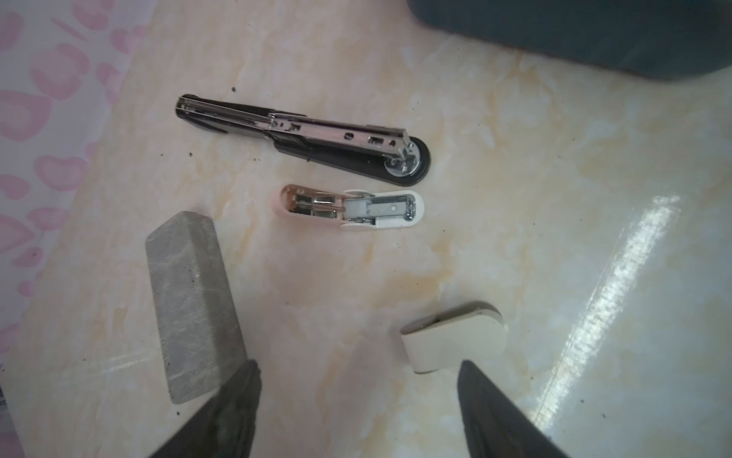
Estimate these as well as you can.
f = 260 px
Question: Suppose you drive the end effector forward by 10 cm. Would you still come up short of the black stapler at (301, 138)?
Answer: yes

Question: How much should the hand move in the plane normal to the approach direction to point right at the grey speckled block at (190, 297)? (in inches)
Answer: The gripper should go 6.0 in to the left and 2.8 in down.

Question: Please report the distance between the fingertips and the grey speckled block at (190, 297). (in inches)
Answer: 8.2 in away.

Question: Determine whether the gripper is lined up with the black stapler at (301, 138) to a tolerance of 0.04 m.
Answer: no

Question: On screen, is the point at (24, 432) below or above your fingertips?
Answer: In the picture, the point at (24, 432) is below the fingertips.

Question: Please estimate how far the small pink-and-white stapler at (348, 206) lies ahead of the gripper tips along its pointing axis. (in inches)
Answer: 4.9 in from the fingertips.

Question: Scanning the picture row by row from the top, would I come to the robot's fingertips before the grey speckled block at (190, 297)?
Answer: No.

